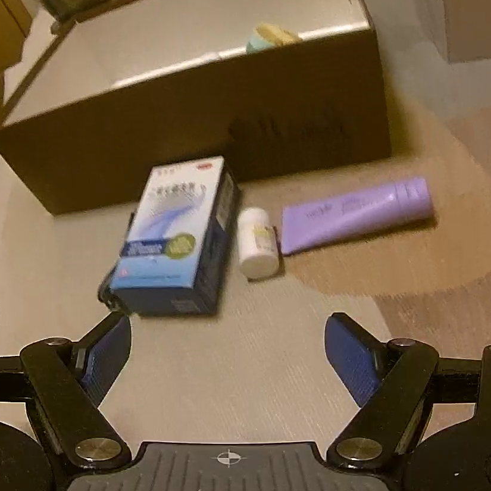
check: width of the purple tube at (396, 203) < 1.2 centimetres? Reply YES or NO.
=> NO
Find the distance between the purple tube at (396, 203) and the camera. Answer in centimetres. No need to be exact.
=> Looks like 28 centimetres.
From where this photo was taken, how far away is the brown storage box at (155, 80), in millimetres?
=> Close to 307 millimetres.
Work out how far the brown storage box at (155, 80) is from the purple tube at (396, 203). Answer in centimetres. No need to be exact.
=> approx 19 centimetres
